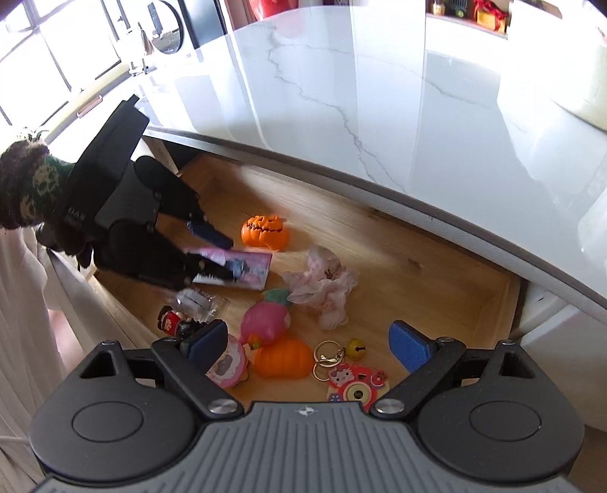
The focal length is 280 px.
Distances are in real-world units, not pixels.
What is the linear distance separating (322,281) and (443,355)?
199mm

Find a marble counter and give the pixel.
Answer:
[379,95]

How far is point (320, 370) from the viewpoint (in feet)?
0.854

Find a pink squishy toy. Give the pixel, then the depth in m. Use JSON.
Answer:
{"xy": [266, 322], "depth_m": 0.252}

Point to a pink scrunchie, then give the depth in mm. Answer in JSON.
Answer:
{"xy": [326, 288], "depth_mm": 270}

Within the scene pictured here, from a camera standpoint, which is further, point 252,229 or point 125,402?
point 252,229

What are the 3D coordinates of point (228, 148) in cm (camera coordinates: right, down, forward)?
(-6.3, -8.9, 20.4)

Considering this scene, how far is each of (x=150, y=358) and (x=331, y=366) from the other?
0.210 m

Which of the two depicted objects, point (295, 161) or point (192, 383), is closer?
point (192, 383)

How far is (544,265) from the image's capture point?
117mm

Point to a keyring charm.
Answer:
[357,387]

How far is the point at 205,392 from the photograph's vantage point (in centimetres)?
6.1

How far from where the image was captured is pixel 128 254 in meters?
0.191

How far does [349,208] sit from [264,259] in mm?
108

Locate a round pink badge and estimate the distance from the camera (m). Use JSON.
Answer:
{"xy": [228, 364], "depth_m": 0.244}

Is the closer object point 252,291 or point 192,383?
point 192,383

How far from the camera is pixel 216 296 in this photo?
1.034 ft

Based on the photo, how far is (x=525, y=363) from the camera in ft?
0.217

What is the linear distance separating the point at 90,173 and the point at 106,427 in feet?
0.542

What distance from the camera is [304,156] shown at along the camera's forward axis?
0.183 metres

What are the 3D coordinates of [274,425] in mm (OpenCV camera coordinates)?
(-7, 34, 51)

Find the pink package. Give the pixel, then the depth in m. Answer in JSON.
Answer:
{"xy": [254, 271], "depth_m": 0.305}

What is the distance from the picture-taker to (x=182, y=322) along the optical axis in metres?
0.293
